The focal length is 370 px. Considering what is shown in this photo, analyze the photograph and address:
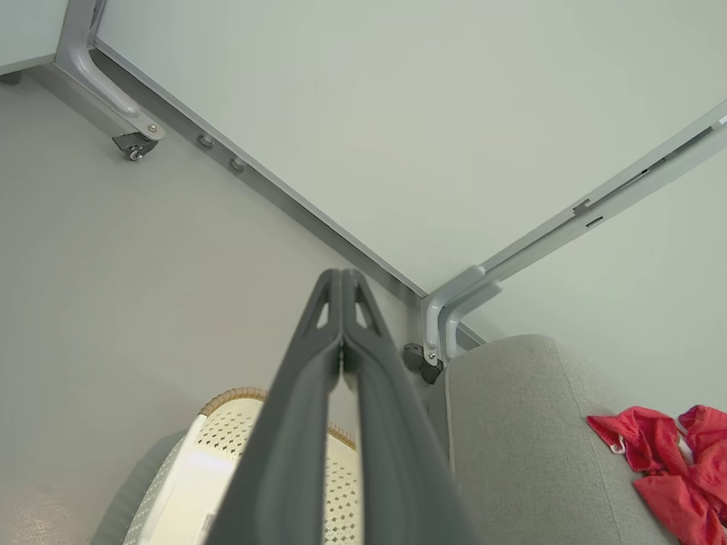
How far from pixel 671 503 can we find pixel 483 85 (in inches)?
26.27

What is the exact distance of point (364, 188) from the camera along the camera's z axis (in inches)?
31.81

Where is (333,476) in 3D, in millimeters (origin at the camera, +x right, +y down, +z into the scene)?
(-39, 265, 483)

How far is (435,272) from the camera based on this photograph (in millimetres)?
944

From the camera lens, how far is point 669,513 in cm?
47.1

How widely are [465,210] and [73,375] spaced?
2.473 ft

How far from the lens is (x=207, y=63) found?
2.163ft

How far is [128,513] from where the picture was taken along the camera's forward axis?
0.396 m

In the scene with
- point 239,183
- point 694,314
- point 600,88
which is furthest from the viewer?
point 694,314

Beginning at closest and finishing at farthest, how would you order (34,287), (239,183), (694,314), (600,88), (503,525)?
(34,287) → (503,525) → (600,88) → (239,183) → (694,314)

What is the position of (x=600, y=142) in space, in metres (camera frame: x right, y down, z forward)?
(0.443, -0.244, 0.712)

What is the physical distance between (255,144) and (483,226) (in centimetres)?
53.0

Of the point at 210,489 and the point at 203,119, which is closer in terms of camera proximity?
the point at 210,489

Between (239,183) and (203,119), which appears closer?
(203,119)

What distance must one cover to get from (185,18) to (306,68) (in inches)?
9.16

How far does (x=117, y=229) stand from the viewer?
562 millimetres

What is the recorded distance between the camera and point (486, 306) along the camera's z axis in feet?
3.272

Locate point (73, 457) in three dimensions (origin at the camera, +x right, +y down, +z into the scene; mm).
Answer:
(-326, 211, 385)

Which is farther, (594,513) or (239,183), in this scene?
(239,183)

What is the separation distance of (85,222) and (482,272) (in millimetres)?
816

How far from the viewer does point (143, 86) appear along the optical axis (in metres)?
0.735

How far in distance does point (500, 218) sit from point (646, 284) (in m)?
0.398

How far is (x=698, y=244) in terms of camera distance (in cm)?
83.0
